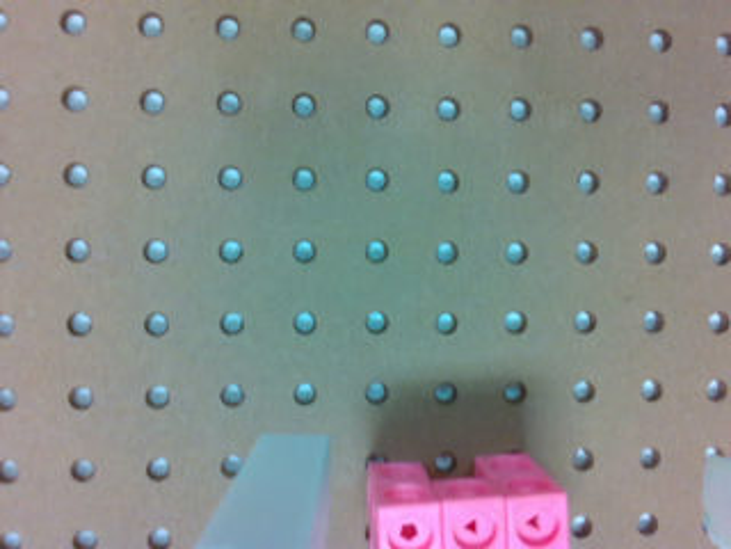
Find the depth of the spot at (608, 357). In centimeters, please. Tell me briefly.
Seen from the camera, the spot at (608, 357) lies at a depth of 25.7 cm.
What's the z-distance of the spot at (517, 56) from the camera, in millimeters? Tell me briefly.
Looking through the camera, the spot at (517, 56) is about 248 mm away.
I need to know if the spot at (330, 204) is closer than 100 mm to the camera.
no
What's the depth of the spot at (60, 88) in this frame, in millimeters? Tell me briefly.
The distance between the lens and the spot at (60, 88) is 235 mm.
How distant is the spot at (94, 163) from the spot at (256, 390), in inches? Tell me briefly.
From the spot at (256, 390) to the spot at (94, 163) it is 3.7 in.
